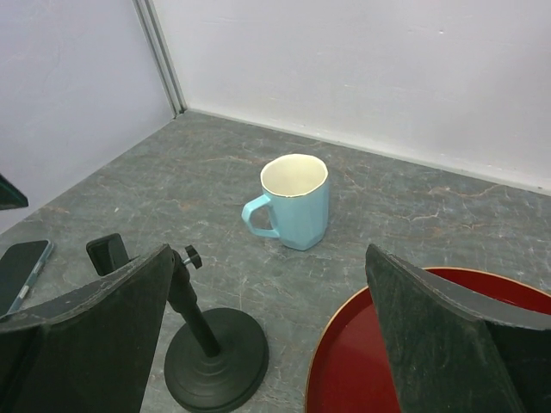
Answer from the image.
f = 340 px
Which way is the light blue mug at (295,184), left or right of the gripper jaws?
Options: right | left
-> right
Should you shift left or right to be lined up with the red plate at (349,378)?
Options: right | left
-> right
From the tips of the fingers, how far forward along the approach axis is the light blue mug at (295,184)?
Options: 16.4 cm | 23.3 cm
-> 23.3 cm
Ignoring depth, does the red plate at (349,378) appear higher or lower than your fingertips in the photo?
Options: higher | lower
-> lower
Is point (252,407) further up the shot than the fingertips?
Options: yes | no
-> no
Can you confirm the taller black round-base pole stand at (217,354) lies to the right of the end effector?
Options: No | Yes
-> No
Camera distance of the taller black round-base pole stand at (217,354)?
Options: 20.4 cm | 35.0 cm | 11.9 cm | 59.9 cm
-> 35.0 cm
